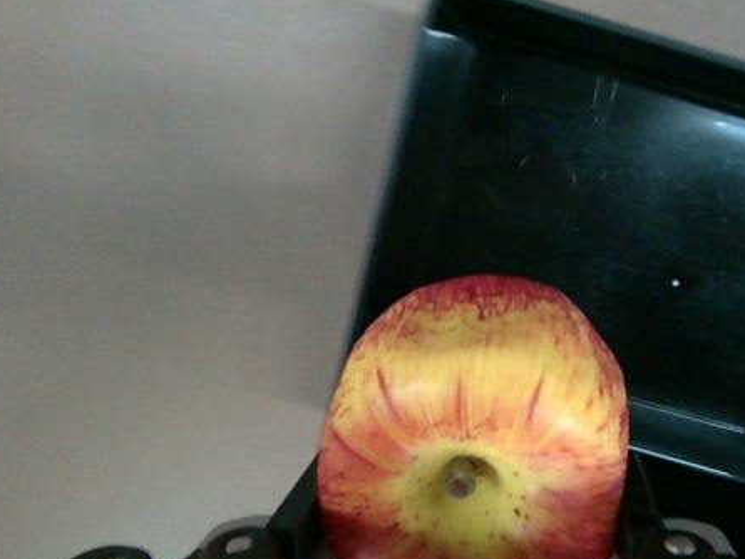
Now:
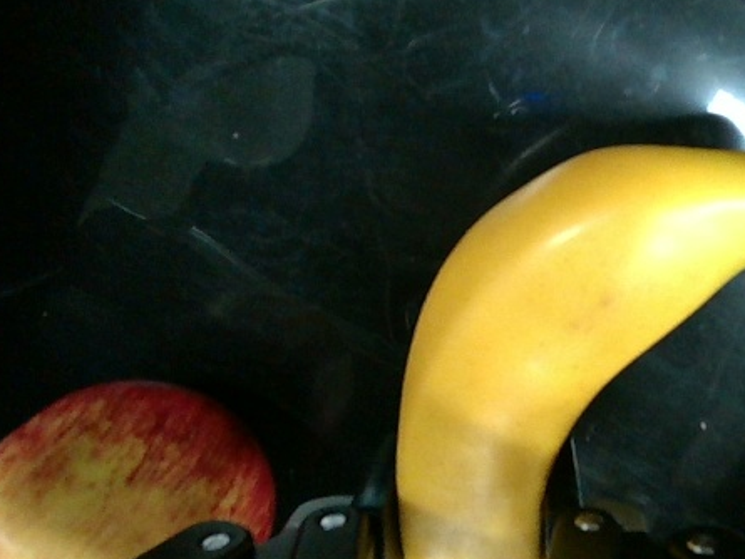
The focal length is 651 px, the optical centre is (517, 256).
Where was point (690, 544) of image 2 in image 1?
on the gripper
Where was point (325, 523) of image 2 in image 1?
on the gripper
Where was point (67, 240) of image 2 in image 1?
hidden
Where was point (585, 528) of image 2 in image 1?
on the gripper
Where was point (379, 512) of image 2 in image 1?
on the gripper
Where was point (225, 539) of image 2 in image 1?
on the gripper
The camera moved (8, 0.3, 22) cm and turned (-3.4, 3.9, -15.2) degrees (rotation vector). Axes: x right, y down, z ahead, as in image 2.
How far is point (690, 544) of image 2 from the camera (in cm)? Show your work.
Match in image 1: it moves with the camera, so can't triangulate
Estimated depth ≈ 11.1 cm
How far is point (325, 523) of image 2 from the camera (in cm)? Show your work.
Match in image 1: it moves with the camera, so can't triangulate
Estimated depth ≈ 12.0 cm
